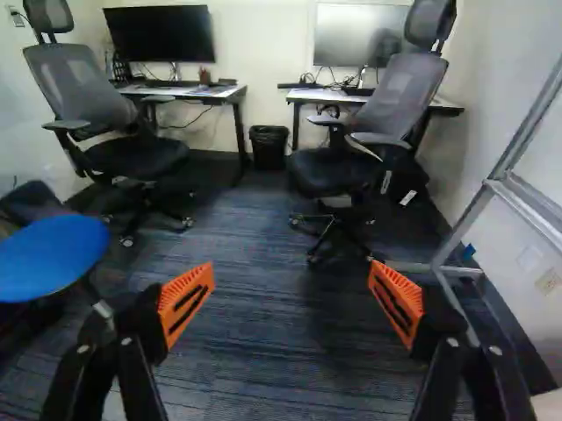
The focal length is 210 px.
Q: Estimate, in the real 3D scene, the distance from the high-backed chair to the dark monitor. (in feet)
A: 6.1
Q: Please identify which of the dark monitor and the high-backed chair is nearest the camera.
A: high-backed chair
Q: How about the black bin, does it exceed 2 ft across? (Y/N)
A: N
Q: What's the distance to the black bin from the camera position? (in feet)
A: 6.8
